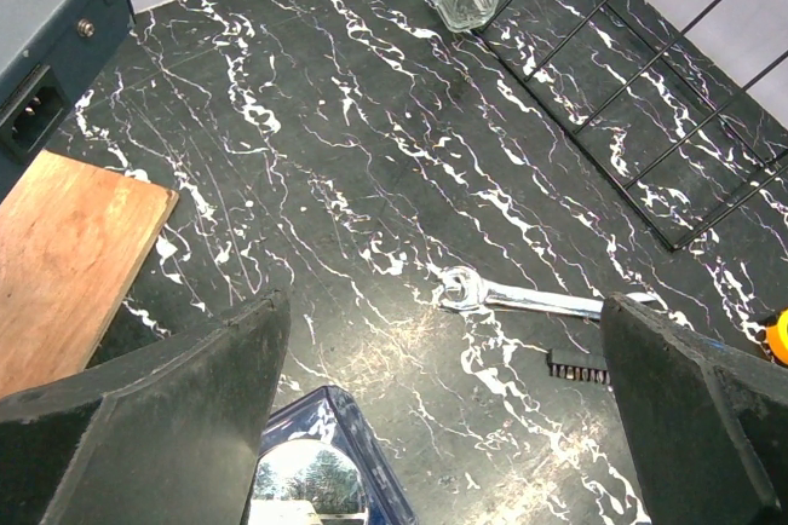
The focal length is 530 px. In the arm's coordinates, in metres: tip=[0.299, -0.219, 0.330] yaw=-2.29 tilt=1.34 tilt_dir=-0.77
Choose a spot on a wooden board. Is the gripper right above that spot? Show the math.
Wooden board: at (42, 273)
Where the gripper would land: (365, 429)
Error right in the image ≈ -0.264 m
Error up in the image ≈ 0.108 m
Image right, in the arm's axes = (cos(yaw), sin(yaw)) = (cos(-2.29), sin(-2.29)) = (-0.659, -0.752)
Image up, in the arm's axes = (-sin(yaw), cos(yaw)) = (0.752, -0.659)
Move = error right · image right + error up · image up = -0.264 · (-0.659, -0.752) + 0.108 · (0.752, -0.659) = (0.255, 0.127) m
Target = tip + move = (0.299, -0.219) + (0.255, 0.127) = (0.554, -0.092) m
Length of the move = √(0.255² + 0.127²) = 0.285 m
Lined up (within 0.02 m)? 0.285 ≥ 0.02, so no
